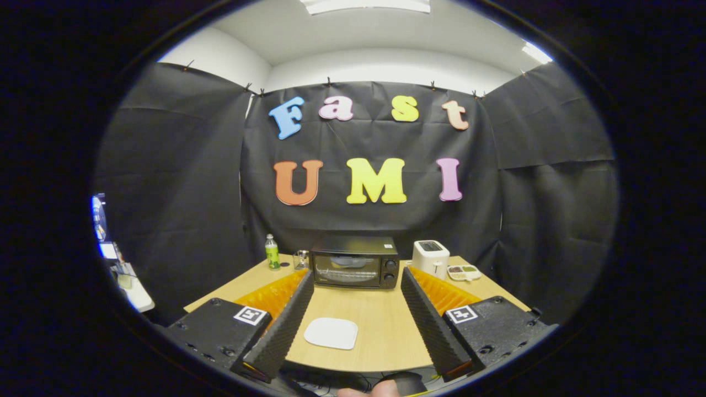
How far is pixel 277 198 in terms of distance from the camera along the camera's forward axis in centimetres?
104.8

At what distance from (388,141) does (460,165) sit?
0.499 metres

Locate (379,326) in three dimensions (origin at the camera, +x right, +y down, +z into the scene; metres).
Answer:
(0.062, 0.399, 0.405)

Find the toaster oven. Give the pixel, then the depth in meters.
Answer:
[356,263], 0.616 meters

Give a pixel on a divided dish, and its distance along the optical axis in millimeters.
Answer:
(464,272), 667 millimeters

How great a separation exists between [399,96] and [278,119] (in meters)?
0.870

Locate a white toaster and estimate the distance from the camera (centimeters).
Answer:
[431, 258], 61.7 centimeters

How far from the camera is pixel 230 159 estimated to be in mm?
919

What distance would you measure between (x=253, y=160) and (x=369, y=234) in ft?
3.019

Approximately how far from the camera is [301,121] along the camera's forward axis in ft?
3.462

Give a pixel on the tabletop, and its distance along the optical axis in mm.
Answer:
[380, 331], 381 mm

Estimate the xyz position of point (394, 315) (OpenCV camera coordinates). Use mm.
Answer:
(112, 393, 456)

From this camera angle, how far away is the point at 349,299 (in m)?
0.566

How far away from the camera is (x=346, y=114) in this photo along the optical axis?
3.443 ft

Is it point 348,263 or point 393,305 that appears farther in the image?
point 348,263

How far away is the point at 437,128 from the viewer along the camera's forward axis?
3.326 ft

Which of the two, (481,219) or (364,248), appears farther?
(481,219)

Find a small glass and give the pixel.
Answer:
(301, 259)

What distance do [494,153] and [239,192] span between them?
1.784m

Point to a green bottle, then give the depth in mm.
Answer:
(272, 251), 752 mm

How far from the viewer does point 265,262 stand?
0.874 m

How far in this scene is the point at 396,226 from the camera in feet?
3.315
